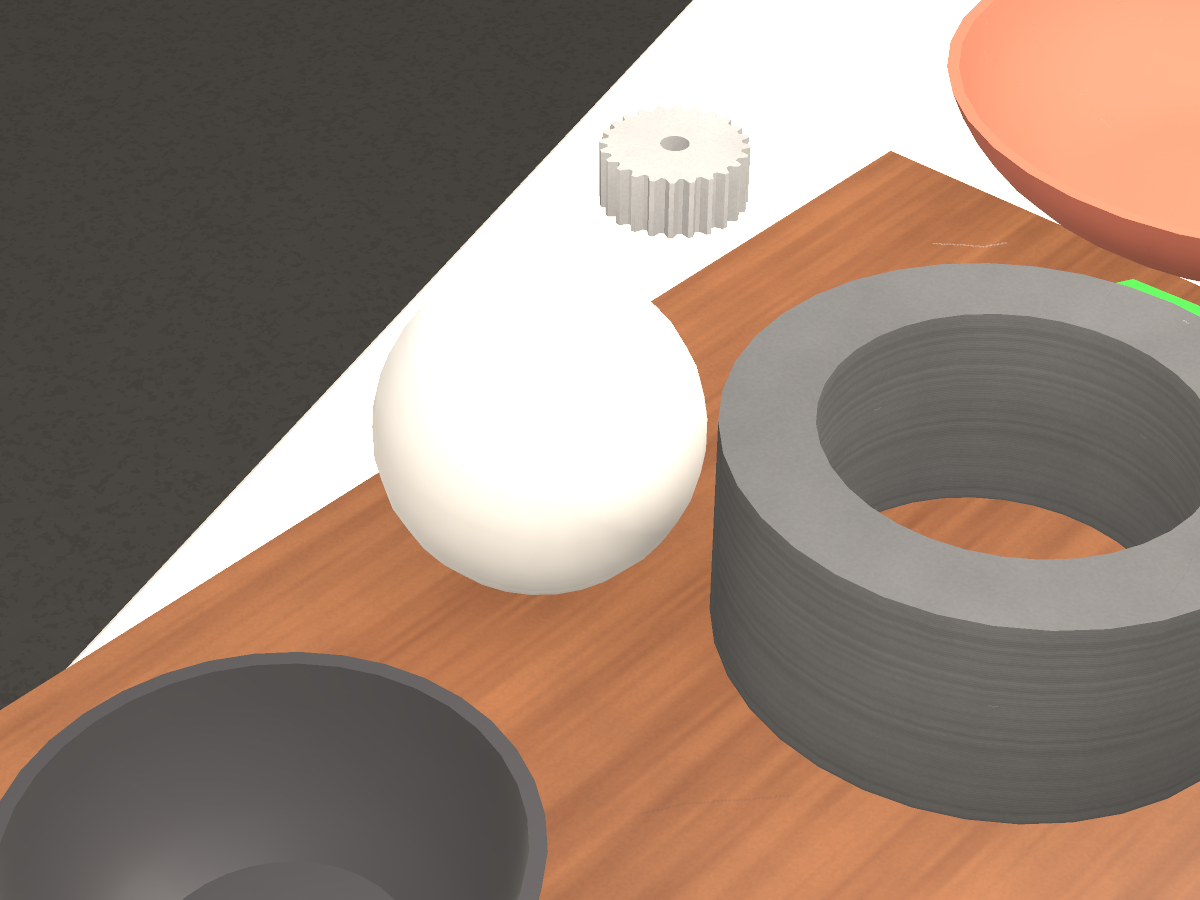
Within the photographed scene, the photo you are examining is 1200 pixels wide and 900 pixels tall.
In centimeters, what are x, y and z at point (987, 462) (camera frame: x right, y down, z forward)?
(8.2, 0.3, 49.4)

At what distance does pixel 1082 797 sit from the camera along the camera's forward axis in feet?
1.388

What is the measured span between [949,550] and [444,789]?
9.9cm

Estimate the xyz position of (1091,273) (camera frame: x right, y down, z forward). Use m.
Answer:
(0.120, -0.043, 0.569)

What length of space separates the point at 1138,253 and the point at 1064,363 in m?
0.074

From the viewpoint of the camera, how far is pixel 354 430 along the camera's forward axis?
519 millimetres

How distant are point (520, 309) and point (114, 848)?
12.3cm

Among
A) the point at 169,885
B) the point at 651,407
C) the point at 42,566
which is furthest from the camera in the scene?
the point at 42,566

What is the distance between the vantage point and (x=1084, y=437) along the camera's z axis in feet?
1.581

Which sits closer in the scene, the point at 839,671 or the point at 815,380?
the point at 839,671

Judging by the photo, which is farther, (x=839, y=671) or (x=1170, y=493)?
(x=1170, y=493)

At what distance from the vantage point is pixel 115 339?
2083 millimetres

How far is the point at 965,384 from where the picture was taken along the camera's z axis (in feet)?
1.580

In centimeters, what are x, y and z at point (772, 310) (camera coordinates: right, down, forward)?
(4.1, -3.3, 55.6)

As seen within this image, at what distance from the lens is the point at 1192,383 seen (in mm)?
453

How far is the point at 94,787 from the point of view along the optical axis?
0.400 meters

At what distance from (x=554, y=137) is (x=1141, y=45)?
5.763ft

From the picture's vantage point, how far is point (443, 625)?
1.535ft

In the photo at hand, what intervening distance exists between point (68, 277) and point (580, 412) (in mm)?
1802

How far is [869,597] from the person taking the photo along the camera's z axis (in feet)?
1.330

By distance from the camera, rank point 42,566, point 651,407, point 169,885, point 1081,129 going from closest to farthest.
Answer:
1. point 169,885
2. point 651,407
3. point 1081,129
4. point 42,566

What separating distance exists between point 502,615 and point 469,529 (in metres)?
0.035
